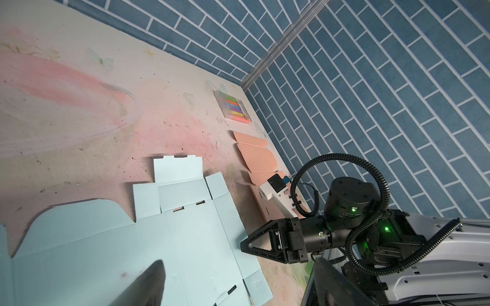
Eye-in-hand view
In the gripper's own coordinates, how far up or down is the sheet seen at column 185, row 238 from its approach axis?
13.1 centimeters down.
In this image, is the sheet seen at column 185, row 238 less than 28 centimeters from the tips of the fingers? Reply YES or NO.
YES.
